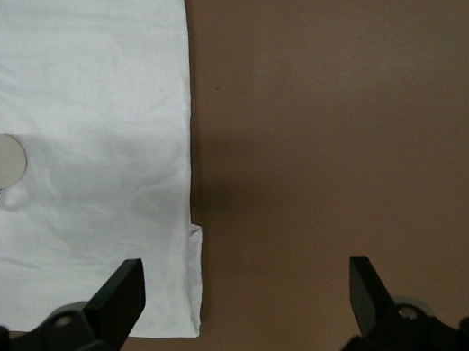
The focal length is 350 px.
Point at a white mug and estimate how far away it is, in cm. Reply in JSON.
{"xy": [3, 157], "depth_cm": 51.0}
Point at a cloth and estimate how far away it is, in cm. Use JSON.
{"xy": [85, 81], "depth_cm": 54.1}
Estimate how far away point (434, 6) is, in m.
0.51
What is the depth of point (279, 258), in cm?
56.7
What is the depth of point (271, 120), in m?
0.54
